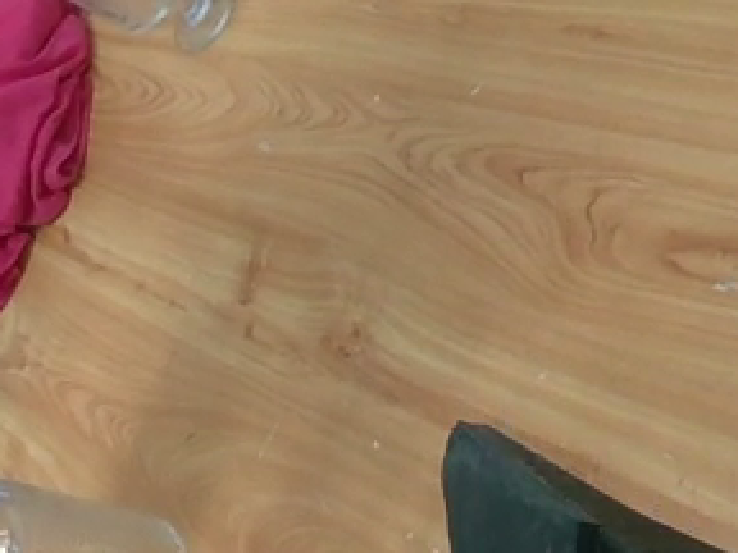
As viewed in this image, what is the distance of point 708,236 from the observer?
444 millimetres

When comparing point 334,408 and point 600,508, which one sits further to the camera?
point 334,408

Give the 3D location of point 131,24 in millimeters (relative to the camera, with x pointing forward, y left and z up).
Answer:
(764, 168, 178)

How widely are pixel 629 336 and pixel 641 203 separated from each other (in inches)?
2.17

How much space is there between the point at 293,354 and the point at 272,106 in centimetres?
16.0

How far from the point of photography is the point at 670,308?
443 millimetres

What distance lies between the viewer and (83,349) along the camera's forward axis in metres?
0.701

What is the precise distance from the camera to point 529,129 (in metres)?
0.514

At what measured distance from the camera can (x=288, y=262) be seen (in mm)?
596

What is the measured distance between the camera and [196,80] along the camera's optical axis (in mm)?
707

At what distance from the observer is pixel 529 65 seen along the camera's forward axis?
0.526 meters

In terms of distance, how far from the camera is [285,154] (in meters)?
0.623

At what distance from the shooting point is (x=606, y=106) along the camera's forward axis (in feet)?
1.615

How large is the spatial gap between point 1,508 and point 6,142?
1.580 ft

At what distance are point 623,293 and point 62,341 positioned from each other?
0.405 m

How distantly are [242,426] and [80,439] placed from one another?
0.150 m

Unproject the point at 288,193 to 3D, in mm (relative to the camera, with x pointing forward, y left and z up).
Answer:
(614, 47, 46)

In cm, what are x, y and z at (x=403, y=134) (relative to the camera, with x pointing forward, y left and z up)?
(56.6, -1.5, 7.1)

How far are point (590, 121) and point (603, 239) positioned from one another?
5.5 centimetres
